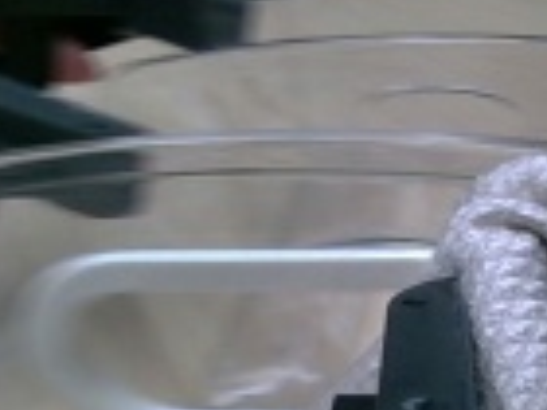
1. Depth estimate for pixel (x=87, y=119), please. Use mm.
Along the camera's viewing axis, pixel (x=87, y=119) is 207 mm out.
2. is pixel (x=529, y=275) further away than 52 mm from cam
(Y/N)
Y
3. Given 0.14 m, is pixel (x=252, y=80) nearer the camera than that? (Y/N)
N
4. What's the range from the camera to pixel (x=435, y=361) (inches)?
The camera is separated from pixel (x=435, y=361) by 3.1 in.
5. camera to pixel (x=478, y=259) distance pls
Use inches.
The distance from the camera to pixel (x=478, y=259) is 3.6 in.
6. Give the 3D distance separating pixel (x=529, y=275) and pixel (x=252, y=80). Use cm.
The vector from pixel (x=529, y=275) to pixel (x=252, y=80) has a length of 20.3 cm.
